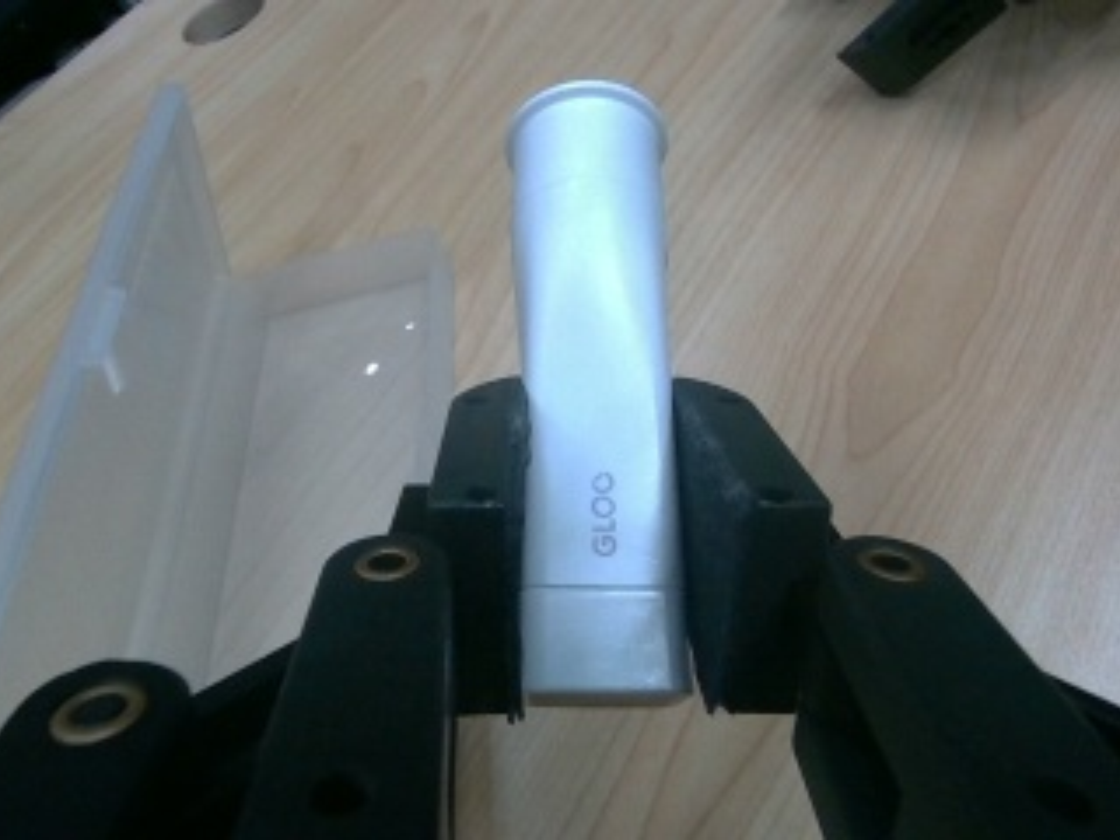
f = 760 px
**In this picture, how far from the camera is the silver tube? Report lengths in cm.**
10.0 cm from the camera.

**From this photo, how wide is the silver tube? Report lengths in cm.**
I'd say 1.9 cm.

